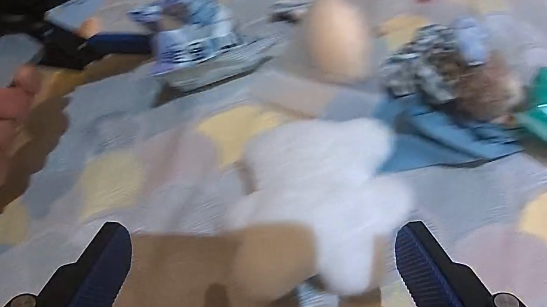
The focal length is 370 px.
<question>Give me the width of the plush toy at pixel (x=321, y=213), please. Don't use digits.</question>
<answer>nine centimetres</answer>
